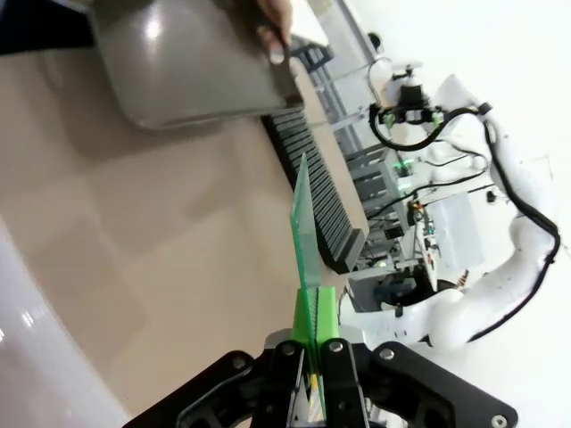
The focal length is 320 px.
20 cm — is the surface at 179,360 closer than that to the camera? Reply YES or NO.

NO

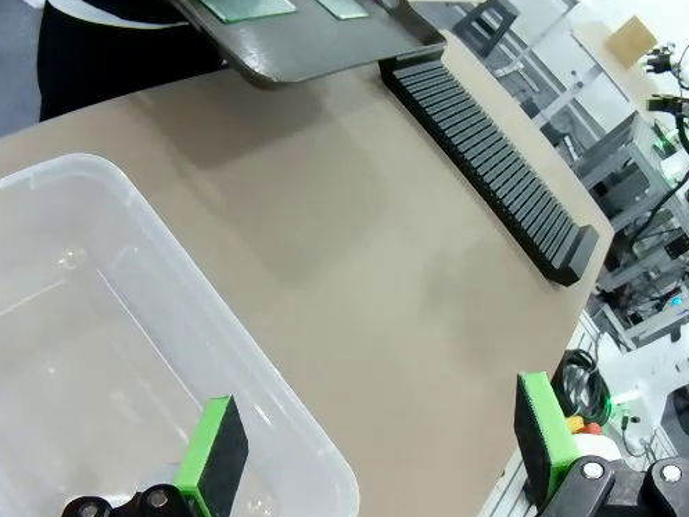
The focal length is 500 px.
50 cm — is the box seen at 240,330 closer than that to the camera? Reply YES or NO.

YES

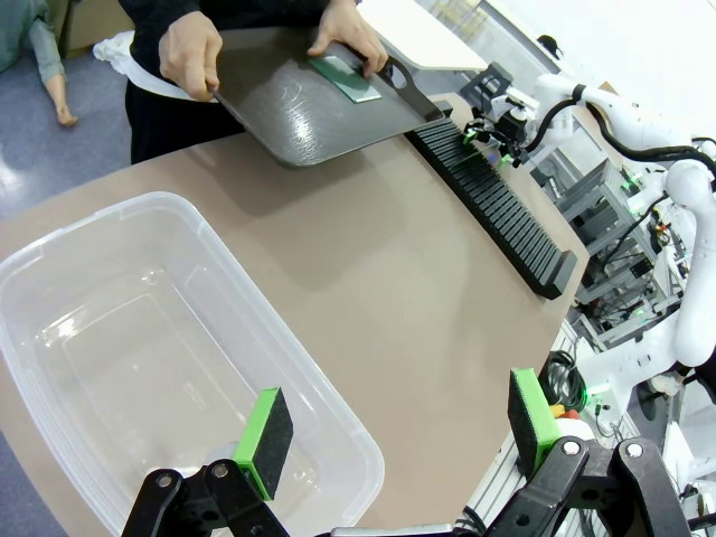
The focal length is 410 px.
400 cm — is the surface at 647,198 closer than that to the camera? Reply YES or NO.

YES

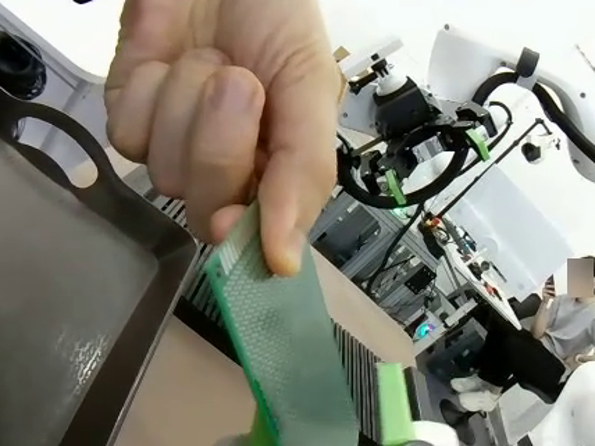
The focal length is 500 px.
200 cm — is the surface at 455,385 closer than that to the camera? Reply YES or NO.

NO

